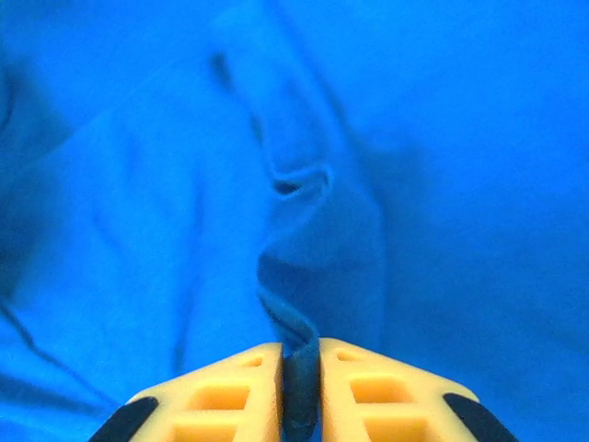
Q1. Compare the depth of point 106,17 and point 555,408; which is closer to the camera?
A1. point 555,408

Q2. Tell me: point 356,33 or point 513,423, which is nearer the camera?
A2. point 513,423

Q3. Measure point 435,226 to point 555,408, straight line.
A3. about 67 mm

